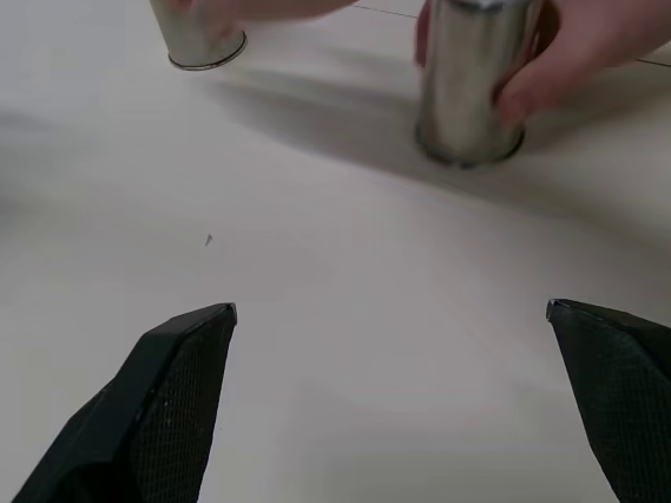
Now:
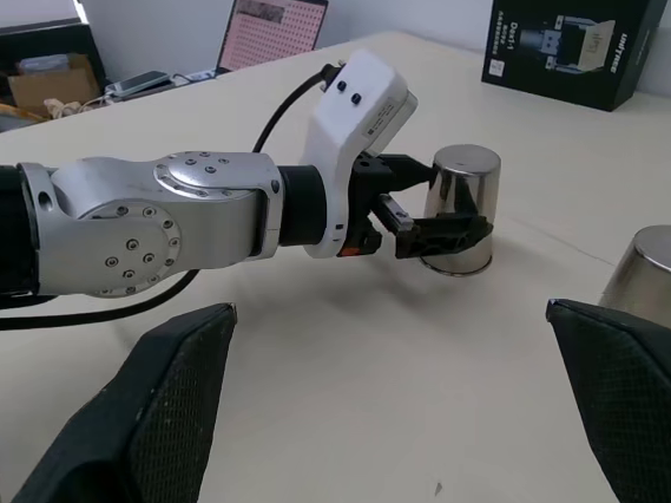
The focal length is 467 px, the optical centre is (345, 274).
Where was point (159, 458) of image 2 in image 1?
on the gripper
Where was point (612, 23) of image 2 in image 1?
out of view
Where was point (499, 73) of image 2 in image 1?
out of view
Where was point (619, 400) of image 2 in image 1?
on the gripper
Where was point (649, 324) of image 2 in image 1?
on the gripper
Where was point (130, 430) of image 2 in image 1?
on the gripper
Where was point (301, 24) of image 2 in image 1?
out of view
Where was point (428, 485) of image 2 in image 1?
[192, 246]
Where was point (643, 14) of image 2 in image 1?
out of view
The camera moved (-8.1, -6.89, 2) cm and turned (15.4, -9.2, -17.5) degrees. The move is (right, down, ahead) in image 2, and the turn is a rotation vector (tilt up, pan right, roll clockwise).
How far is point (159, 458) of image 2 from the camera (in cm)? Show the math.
Same point in image 1: it moves with the camera, so can't triangulate
Depth ≈ 6.4 cm
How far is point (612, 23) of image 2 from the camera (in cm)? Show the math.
Same point in image 1: out of view, so can't triangulate
Depth ≈ 52.8 cm
